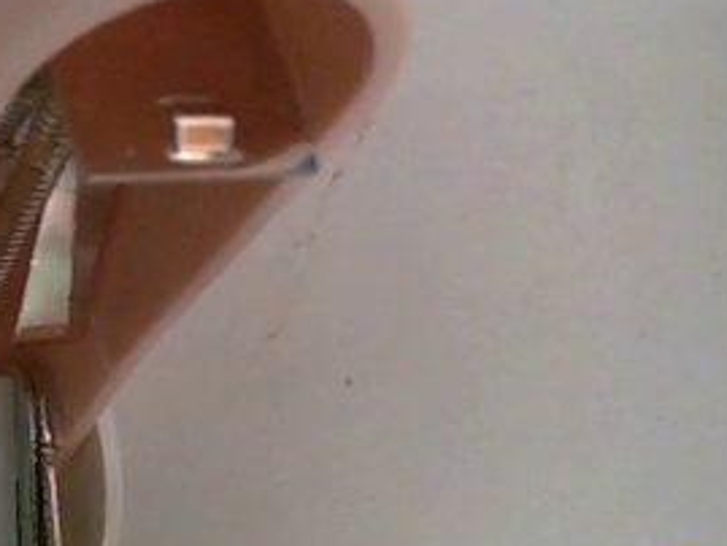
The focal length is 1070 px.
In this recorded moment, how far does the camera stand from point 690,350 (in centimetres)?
17.8

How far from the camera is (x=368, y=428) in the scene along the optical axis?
5.37 inches

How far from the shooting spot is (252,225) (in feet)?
0.211

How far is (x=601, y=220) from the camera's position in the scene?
166 mm

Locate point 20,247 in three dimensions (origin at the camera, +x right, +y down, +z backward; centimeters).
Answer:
(-2.2, -0.2, -6.7)

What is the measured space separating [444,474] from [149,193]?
0.285 feet

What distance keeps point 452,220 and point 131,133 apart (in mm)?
101

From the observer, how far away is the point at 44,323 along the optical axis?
0.250ft

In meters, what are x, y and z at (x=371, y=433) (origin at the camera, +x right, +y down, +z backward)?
(0.001, 0.020, -0.137)

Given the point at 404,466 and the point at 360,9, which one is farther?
the point at 404,466

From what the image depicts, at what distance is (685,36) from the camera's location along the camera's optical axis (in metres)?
0.182

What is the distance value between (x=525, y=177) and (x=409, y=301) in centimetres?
2.8

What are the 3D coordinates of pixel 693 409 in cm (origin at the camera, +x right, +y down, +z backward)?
(5.0, 2.1, -17.7)

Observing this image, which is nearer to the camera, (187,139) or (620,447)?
(187,139)

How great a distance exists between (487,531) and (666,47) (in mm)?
83

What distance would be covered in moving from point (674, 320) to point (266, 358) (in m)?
0.077

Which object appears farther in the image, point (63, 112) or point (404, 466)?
point (404, 466)

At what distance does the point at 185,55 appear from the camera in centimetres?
5.0

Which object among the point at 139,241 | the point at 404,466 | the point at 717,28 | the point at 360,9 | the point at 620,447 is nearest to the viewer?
the point at 360,9

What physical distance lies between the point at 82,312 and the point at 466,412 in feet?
0.263

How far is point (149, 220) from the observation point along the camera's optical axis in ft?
0.221

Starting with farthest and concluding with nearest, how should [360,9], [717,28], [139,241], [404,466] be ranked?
1. [717,28]
2. [404,466]
3. [139,241]
4. [360,9]

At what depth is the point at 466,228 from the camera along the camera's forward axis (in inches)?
5.85
